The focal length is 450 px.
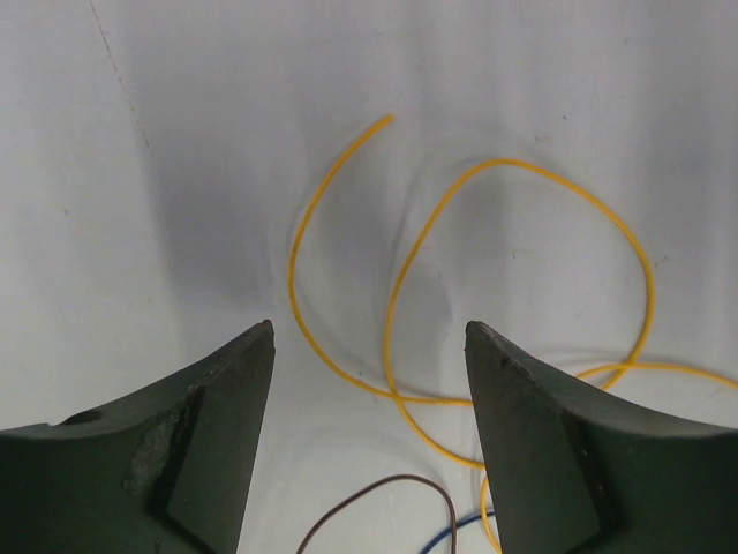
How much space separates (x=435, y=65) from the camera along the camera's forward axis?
0.493ft

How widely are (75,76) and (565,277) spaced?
0.593 ft

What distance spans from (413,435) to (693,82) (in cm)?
16.4

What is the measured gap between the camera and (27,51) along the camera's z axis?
0.14 meters

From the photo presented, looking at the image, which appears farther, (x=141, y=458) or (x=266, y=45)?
(x=266, y=45)

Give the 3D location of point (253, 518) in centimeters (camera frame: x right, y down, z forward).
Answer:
(-4.7, 9.4, 17.6)

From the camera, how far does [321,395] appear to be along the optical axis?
6.64 inches

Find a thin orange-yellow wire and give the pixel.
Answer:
(518, 163)

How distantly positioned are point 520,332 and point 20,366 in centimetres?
18.2

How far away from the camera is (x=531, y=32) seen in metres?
0.15

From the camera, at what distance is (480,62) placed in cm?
15.1

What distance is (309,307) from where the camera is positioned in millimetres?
162

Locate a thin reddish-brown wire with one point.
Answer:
[391, 478]

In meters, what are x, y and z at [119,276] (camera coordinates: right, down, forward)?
(-0.088, -0.001, 0.155)

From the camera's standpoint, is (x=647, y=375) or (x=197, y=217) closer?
(x=197, y=217)

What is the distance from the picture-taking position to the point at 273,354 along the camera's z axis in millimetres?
157

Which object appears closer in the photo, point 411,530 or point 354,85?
point 354,85

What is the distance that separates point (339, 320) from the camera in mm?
164

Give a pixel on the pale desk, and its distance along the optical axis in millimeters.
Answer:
(173, 172), 150 millimeters

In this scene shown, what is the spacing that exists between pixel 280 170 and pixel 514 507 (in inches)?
4.75
